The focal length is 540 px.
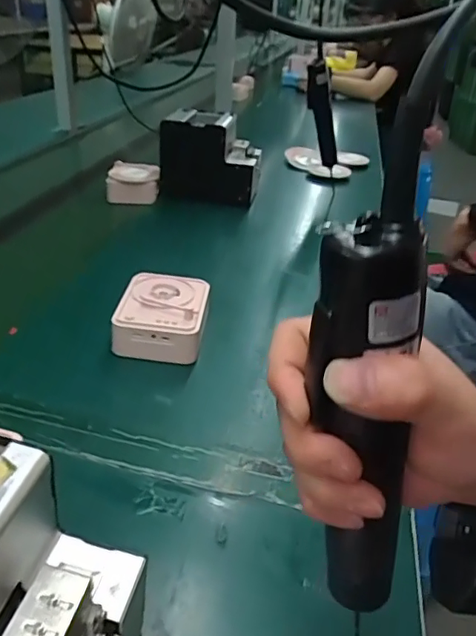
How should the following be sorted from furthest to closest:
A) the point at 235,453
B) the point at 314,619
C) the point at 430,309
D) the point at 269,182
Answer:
the point at 269,182 → the point at 430,309 → the point at 235,453 → the point at 314,619

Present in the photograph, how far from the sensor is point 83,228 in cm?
99.9

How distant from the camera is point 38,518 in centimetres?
31.0

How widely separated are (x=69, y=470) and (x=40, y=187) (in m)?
1.081

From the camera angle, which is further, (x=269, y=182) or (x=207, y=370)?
(x=269, y=182)

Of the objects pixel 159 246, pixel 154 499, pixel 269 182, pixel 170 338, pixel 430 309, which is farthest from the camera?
pixel 269 182

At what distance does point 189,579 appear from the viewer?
0.377 meters

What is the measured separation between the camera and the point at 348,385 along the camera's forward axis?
18.8cm

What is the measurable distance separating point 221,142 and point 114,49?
199.1 cm

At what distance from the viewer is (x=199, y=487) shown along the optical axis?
1.476ft

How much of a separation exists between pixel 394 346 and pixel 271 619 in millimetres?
257

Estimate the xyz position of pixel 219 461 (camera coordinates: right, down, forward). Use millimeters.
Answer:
(-17, 128, 478)

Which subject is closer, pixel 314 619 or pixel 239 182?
pixel 314 619

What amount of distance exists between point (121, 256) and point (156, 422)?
1.878 ft

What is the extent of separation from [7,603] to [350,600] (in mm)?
174

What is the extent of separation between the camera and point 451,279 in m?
0.946

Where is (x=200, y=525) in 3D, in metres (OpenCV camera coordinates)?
(-0.029, 0.162, 0.416)

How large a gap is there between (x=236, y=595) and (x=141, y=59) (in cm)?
262.1

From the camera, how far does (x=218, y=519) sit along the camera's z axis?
0.423m

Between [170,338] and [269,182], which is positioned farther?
[269,182]

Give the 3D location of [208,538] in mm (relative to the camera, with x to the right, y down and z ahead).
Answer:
(-23, 169, 409)

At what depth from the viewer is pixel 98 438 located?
48.2 centimetres

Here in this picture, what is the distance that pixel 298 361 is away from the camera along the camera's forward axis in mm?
231
